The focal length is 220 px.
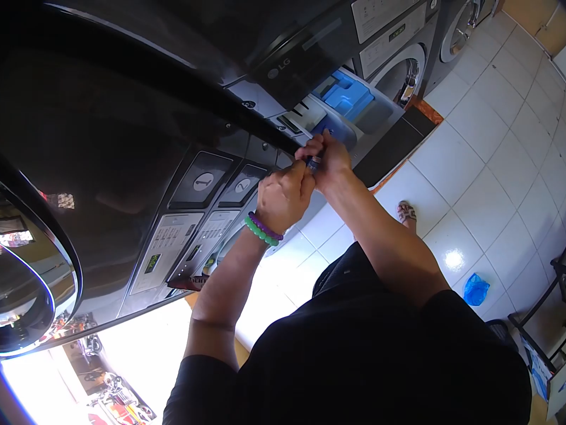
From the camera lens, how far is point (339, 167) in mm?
307

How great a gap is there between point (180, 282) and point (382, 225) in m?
0.528

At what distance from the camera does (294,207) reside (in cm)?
30.7

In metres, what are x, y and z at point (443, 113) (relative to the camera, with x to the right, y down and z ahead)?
(0.969, -0.619, 0.965)

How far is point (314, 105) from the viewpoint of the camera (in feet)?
1.344

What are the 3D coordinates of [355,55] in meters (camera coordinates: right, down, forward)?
(0.129, -0.296, 0.314)

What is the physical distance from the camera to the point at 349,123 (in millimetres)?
383

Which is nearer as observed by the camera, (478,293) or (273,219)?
(273,219)

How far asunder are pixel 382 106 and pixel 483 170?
1.135 meters

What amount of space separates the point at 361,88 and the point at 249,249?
1.195 ft

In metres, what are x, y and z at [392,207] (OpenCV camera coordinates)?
(0.635, -0.028, 1.151)

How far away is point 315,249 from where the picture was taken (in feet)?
4.375

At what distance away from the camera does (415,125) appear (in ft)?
0.962

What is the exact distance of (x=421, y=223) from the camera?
1.069 meters

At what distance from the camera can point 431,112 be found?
3.312 ft

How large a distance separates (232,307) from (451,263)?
1.294 m

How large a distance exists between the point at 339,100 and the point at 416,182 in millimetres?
944

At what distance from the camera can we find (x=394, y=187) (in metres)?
1.123

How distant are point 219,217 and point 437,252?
1.211 m
